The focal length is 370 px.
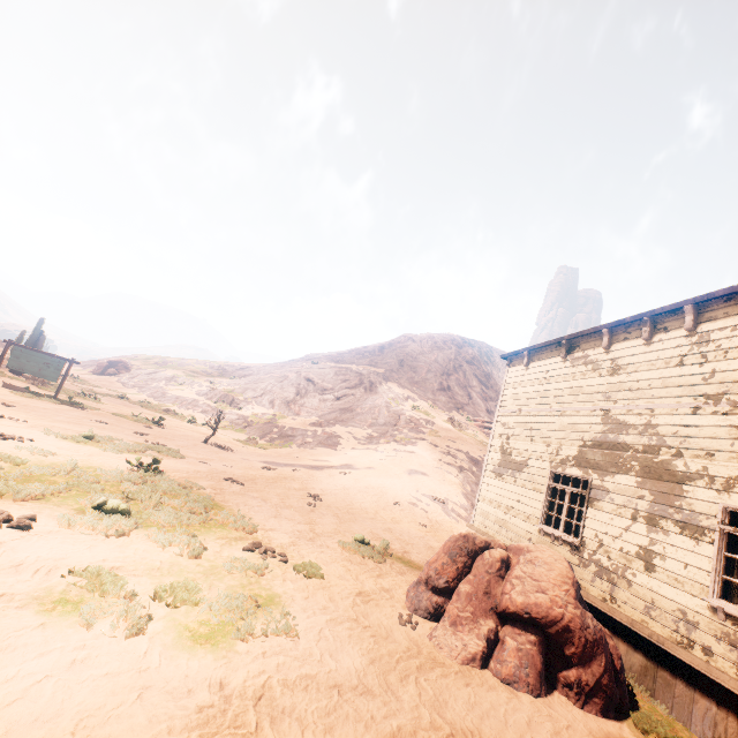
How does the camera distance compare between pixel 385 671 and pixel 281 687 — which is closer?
pixel 281 687

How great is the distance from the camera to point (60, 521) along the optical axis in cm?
588

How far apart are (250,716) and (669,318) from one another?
31.9 ft

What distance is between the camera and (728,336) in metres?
6.64

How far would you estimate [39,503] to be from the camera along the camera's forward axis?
6.43m

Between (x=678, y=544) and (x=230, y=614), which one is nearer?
(x=230, y=614)

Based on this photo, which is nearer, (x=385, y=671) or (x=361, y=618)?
(x=385, y=671)

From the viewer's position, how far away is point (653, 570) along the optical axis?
6.58 meters

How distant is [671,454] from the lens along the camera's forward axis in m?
6.93

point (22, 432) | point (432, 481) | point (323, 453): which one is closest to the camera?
point (22, 432)

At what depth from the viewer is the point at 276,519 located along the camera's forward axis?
391 inches

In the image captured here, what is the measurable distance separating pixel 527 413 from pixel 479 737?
347 inches

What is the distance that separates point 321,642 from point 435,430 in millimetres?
26918

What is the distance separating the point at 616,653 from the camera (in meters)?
5.79

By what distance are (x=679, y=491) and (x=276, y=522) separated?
8753mm

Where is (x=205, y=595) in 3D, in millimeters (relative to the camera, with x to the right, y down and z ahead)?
(-2290, 3181, 5180)

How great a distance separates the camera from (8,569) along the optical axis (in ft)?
14.6

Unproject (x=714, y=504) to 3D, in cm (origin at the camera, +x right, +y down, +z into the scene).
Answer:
(563, 221, 602)

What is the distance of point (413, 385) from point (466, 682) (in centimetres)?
4239

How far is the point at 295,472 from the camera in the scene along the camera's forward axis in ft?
58.1

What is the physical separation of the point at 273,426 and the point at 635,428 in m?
26.9

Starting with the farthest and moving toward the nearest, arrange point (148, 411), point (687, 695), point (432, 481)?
point (148, 411) > point (432, 481) > point (687, 695)

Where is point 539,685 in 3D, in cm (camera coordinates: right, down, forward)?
(242, 451, 525)
